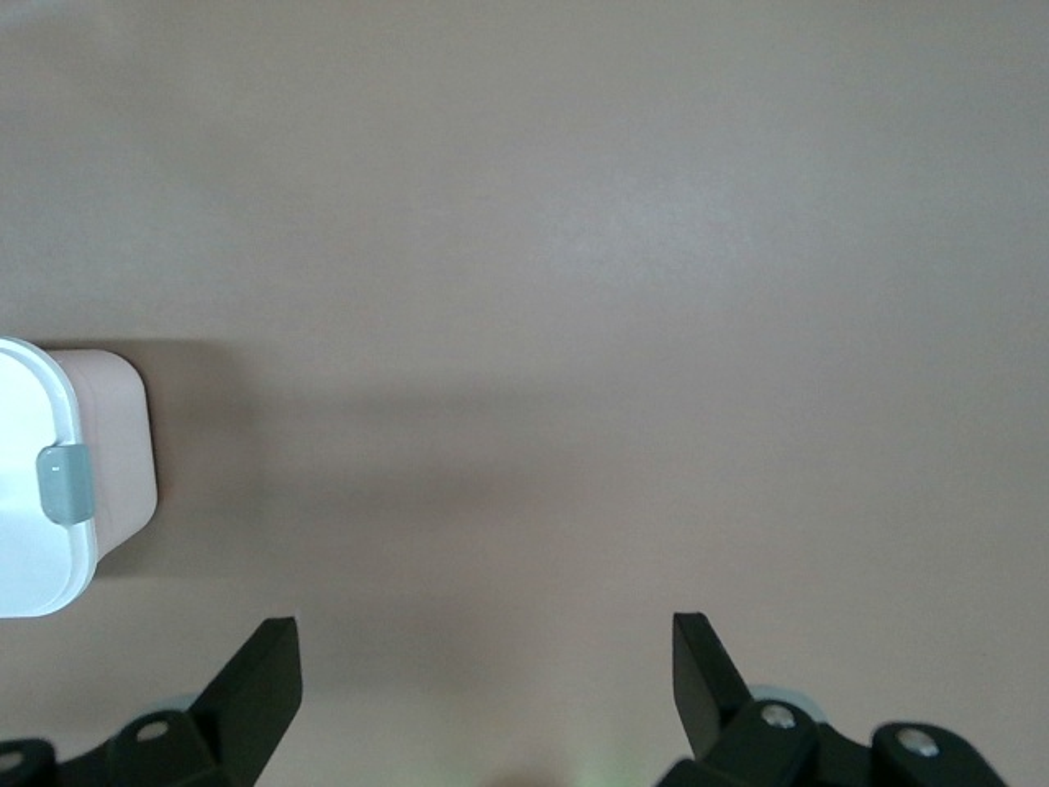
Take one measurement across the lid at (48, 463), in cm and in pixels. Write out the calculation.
Actual span: about 21.7 cm
Opposite edges: (48, 356), (48, 612)
Span in pixels = 612 - 356 = 256 px
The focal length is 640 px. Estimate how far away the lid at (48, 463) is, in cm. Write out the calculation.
Depth = focal length * actual span / span in pixels = 640 * 21.7 / 256 = 54.2 cm
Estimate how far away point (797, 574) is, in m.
0.652
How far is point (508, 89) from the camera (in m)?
0.592
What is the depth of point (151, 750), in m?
0.099
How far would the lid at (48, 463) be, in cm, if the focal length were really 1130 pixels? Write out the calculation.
Depth = focal length * actual span / span in pixels = 1130 * 21.7 / 256 = 95.8 cm
